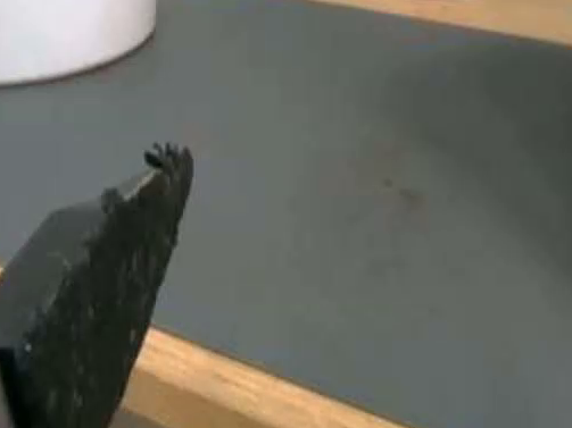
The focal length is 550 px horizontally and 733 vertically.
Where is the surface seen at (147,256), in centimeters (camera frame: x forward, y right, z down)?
(10.7, -2.5, 0.5)

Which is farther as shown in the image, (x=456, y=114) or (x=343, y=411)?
(x=456, y=114)

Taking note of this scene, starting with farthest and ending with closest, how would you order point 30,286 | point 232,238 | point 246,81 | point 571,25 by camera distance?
point 571,25
point 246,81
point 232,238
point 30,286

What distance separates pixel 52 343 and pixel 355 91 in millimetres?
357

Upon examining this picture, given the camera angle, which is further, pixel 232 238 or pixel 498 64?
pixel 498 64

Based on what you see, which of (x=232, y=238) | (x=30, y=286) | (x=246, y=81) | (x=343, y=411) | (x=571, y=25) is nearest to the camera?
(x=30, y=286)

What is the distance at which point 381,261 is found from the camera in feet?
0.886

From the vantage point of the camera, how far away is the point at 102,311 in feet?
0.305

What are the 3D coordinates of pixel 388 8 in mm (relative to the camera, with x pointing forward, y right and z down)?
(578, 110, -167)

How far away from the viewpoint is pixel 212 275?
272 mm

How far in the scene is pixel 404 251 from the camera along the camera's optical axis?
0.275 meters

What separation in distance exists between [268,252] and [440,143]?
0.457 ft

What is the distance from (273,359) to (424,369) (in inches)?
2.41

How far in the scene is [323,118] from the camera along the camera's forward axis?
0.384 m

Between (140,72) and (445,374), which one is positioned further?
(140,72)

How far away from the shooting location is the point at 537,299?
0.243 m

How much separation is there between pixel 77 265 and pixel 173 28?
1.530ft

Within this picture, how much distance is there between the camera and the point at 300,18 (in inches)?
21.49

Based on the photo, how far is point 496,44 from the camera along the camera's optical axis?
1.587 feet

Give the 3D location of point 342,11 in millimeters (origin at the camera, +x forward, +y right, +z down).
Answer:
(563, 59, -158)

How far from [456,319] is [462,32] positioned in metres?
0.335

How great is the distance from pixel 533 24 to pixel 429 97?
21.1 centimetres

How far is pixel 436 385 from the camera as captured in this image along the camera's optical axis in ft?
0.703
